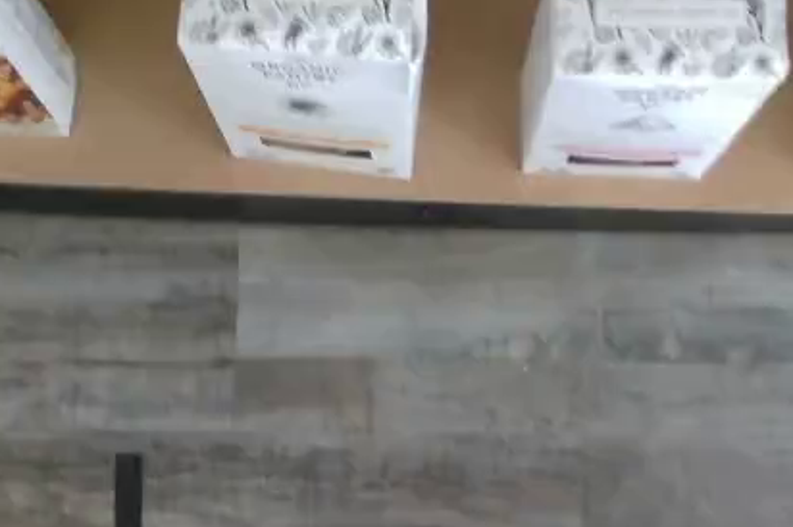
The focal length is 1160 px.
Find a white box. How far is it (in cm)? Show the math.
Position in the image: (301, 33)
Endpoints: (180, 37), (421, 65)
Span in pixels = √((421 − 180)² + (65 − 37)²) = 243 px
True span ≈ 12.3 cm
Distance from the camera = focal length × true span / span in pixels = 1160 × 12.3 / 243 = 58.7 cm
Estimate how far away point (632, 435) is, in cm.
82.1
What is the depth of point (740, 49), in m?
0.60
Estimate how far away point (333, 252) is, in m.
0.84
